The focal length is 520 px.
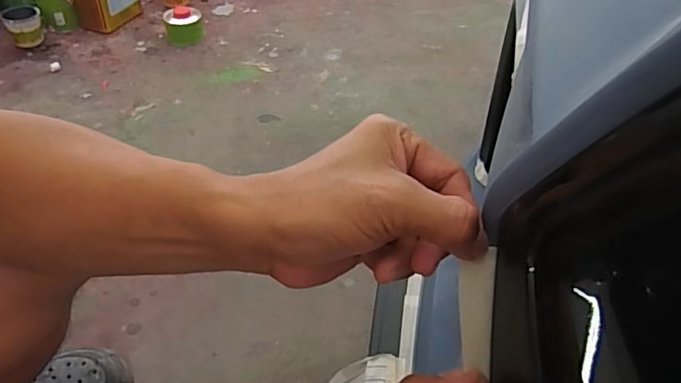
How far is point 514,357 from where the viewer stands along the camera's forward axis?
24.6 cm

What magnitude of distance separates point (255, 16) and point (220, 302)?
987mm

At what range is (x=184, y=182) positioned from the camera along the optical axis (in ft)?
0.84

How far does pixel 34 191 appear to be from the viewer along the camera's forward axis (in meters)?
0.27

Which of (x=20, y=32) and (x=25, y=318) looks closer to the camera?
(x=25, y=318)

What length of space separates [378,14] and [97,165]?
1.38 meters

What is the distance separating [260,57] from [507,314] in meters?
1.18

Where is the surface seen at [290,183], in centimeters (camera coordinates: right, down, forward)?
(-2.4, -0.4, 24.4)

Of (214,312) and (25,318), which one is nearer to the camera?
(25,318)

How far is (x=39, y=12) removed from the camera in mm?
1262

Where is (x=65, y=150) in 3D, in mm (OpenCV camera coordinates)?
(-156, -24, 278)

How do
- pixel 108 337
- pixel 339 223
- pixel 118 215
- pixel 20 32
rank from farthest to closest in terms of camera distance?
1. pixel 20 32
2. pixel 108 337
3. pixel 118 215
4. pixel 339 223

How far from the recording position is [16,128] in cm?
28.3

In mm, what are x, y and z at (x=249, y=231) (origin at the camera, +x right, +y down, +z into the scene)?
(-44, 19, 244)

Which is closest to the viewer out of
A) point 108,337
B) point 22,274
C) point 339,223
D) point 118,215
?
point 339,223

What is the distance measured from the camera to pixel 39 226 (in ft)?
0.89

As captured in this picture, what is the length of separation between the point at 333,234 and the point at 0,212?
0.19 m

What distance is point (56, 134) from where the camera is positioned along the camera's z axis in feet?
0.94

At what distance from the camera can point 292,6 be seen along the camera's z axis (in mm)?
1557

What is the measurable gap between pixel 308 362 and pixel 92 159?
1.724 ft

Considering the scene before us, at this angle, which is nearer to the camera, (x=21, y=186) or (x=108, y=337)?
(x=21, y=186)

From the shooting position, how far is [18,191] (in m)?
0.27

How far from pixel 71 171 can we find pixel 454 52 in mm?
1259
